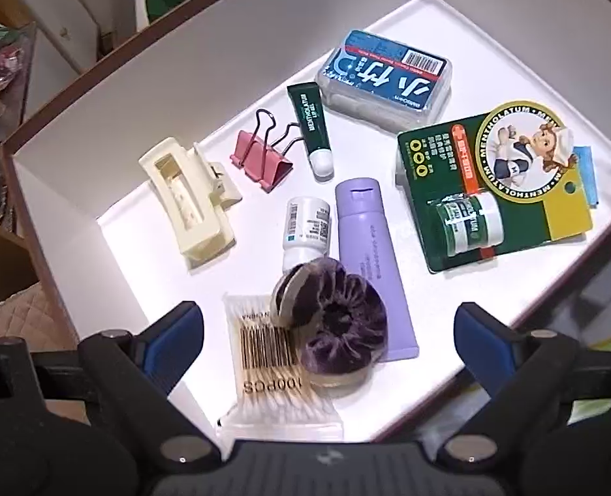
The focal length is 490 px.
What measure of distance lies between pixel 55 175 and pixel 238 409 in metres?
0.192

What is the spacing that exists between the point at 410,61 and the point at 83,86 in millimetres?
217

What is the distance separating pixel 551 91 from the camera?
0.320 meters

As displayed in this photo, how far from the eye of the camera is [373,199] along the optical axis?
293mm

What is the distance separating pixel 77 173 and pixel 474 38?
0.318 m

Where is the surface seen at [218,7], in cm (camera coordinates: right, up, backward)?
(-5.6, 14.7, -27.0)

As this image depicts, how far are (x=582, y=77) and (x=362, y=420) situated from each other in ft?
0.886

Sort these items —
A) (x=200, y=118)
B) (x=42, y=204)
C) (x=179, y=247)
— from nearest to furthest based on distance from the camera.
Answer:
1. (x=42, y=204)
2. (x=179, y=247)
3. (x=200, y=118)

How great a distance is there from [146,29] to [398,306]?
0.728 ft

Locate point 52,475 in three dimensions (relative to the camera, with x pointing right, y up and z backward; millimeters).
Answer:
(-32, -30, -52)

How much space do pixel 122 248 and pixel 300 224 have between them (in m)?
0.142

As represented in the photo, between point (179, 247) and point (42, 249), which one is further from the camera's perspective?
point (179, 247)

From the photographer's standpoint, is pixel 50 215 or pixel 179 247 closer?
pixel 50 215

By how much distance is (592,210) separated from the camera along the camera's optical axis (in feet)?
0.943

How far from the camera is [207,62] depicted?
11.85 inches

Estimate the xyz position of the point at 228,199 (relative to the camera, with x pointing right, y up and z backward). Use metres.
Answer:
(-0.053, 0.033, -0.333)

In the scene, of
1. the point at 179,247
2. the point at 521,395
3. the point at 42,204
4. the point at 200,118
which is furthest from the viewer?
the point at 200,118

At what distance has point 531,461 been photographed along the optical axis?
5.6 centimetres

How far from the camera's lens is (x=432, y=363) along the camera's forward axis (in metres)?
0.281

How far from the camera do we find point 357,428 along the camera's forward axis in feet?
0.905

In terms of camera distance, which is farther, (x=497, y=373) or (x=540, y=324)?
(x=540, y=324)

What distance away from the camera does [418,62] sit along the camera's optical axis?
313 mm

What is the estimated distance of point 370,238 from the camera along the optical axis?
0.287 meters
